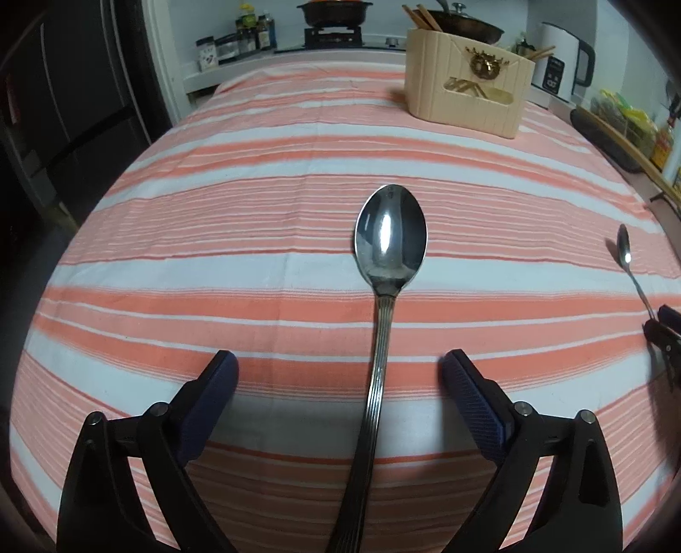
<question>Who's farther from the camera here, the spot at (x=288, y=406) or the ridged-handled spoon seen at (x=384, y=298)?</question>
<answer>the ridged-handled spoon seen at (x=384, y=298)</answer>
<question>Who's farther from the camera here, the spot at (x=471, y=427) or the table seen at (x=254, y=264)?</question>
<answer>the table seen at (x=254, y=264)</answer>
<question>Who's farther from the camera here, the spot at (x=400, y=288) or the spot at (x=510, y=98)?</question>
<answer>the spot at (x=510, y=98)</answer>
